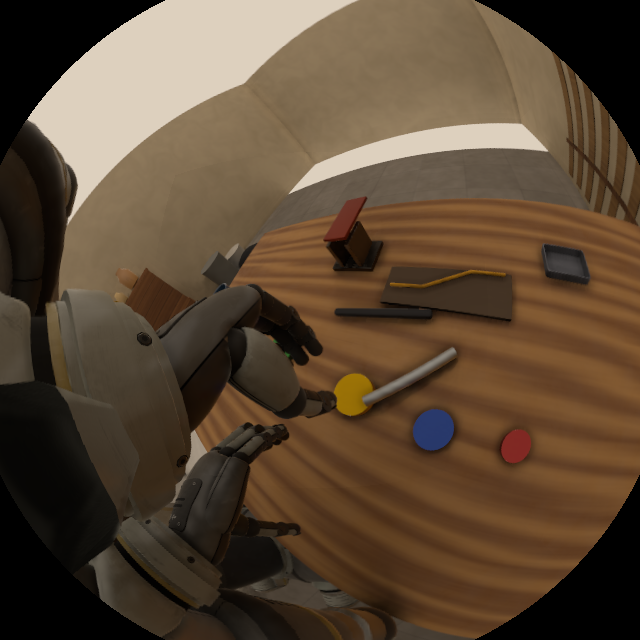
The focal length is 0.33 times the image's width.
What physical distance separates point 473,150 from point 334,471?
9.793 feet

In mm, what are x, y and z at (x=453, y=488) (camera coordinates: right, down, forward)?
(160, 202, 164)

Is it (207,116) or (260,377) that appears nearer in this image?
(260,377)

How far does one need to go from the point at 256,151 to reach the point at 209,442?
4.30 meters

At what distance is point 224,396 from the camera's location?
1.598 ft

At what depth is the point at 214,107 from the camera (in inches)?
81.28

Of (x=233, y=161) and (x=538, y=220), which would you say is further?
(x=233, y=161)

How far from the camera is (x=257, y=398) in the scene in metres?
0.08

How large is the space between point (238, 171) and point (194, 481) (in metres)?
3.99

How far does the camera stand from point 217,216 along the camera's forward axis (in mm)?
2785

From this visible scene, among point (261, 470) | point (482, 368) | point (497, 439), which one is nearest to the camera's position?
point (497, 439)

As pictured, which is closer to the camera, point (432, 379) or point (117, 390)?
point (117, 390)

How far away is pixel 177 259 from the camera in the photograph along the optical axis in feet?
8.13

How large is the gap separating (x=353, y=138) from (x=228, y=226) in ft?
9.46

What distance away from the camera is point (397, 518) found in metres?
0.18

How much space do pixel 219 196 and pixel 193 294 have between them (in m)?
1.59

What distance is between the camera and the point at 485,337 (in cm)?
23.2

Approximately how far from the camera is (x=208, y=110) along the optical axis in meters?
2.02

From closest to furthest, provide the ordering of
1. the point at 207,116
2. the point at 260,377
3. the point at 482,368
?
the point at 260,377
the point at 482,368
the point at 207,116

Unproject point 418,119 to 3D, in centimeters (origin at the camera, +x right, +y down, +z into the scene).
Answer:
(161.0, -327.7, 212.9)

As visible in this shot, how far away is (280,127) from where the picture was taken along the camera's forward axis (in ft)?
10.21

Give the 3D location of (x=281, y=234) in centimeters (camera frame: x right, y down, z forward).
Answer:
(-14.7, -32.7, 76.5)

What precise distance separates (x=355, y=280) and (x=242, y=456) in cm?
37.5
